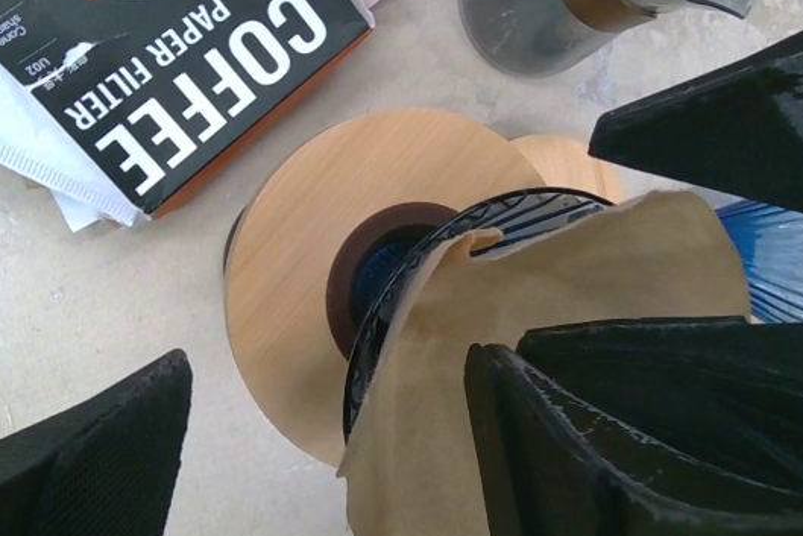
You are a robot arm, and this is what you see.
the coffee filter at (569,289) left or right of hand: right
